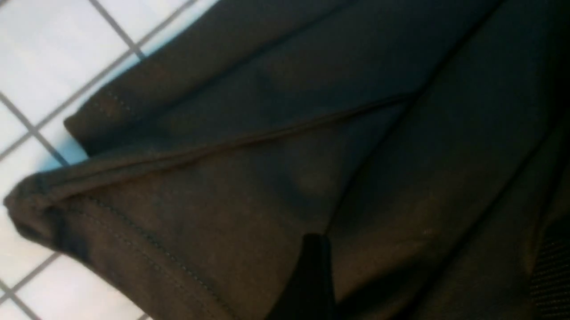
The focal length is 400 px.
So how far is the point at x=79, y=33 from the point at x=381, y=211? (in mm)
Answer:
I get 125 millimeters.
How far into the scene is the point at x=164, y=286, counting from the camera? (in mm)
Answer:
Roughly 148 millimeters from the viewpoint.
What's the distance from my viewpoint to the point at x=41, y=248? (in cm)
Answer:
I'd say 14.3 centimeters.
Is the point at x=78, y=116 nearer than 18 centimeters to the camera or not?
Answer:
Yes
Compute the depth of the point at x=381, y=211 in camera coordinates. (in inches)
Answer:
Roughly 6.0 inches from the viewpoint.
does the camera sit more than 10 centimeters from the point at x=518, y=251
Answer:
Yes
